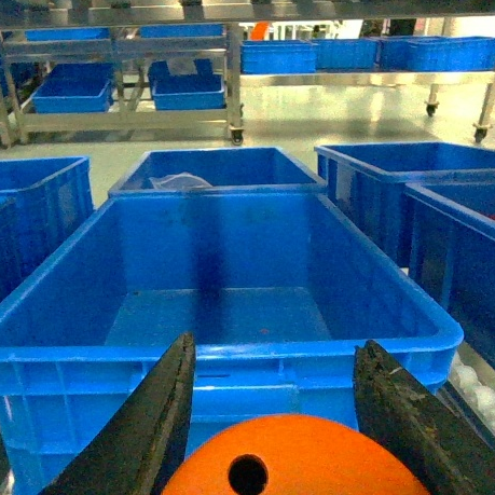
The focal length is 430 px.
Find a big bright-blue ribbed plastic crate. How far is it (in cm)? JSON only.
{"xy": [236, 170], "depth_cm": 111.2}
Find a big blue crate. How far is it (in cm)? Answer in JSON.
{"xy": [279, 287], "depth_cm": 71.4}
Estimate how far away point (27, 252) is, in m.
0.742
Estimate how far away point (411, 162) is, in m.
1.134
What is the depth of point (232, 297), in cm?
68.9
